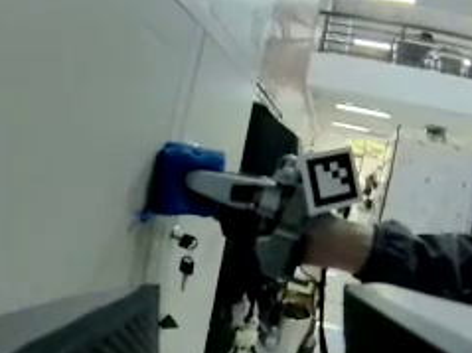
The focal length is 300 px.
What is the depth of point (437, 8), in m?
4.52
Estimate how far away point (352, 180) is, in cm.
30.8
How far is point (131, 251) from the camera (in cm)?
29.8
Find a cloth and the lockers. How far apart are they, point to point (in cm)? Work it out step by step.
Cloth: pixel (176, 174), depth ~ 31.5 cm
Lockers: pixel (34, 44), depth ~ 15.4 cm
Difference in the image plane ~ 10.6 cm
Depth difference = 31.5 - 15.4 = 16.1 cm
Straight-line distance = sqrt(difference in the image plane**2 + depth difference**2) = sqrt(10.6**2 + 16.1**2) = 19.3 cm
